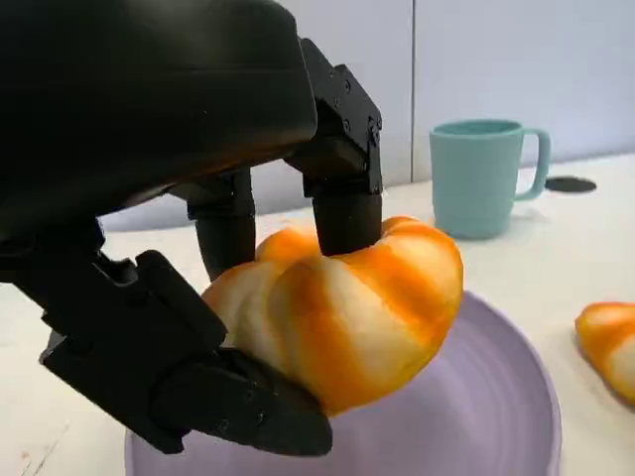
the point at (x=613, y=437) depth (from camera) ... 7.0 in.
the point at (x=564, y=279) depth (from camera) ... 11.6 in.
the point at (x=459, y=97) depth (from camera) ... 17.5 in.
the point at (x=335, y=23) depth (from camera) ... 15.3 in.
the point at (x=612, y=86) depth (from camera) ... 18.3 in.
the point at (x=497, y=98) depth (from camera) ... 17.8 in.
